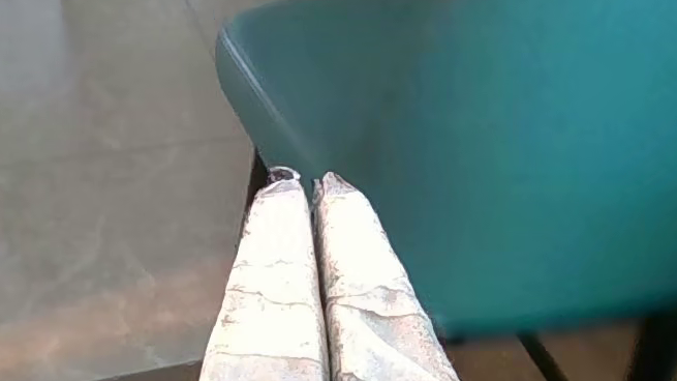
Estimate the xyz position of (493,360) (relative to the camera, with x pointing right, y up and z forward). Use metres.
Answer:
(0.253, -0.280, 1.120)

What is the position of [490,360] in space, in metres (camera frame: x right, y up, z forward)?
(0.248, -0.279, 1.118)

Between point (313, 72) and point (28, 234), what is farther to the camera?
point (28, 234)

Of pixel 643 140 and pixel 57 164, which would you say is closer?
pixel 643 140

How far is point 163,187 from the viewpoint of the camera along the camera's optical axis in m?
1.37

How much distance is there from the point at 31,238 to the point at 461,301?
1.03 meters

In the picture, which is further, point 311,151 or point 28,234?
point 28,234

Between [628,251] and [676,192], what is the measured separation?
4.6 cm

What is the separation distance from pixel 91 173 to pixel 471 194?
118.9 centimetres

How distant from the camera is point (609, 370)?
1.14m

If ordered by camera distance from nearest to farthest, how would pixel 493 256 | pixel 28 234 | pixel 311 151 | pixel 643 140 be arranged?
pixel 643 140
pixel 493 256
pixel 311 151
pixel 28 234

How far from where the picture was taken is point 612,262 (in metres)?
0.38

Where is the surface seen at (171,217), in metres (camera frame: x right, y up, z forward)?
(-0.327, -0.054, 1.298)

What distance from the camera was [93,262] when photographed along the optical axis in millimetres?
1176

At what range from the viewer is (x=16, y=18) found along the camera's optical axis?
1.89 meters

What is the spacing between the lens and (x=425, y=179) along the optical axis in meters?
0.35

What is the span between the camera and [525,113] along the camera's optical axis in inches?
11.95

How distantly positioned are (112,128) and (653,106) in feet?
4.53

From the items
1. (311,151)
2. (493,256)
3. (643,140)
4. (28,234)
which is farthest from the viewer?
(28,234)

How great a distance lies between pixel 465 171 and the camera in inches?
13.21

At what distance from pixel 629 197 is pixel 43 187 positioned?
123.5 cm

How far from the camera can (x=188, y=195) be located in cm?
136.1

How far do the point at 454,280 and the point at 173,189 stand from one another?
3.475ft
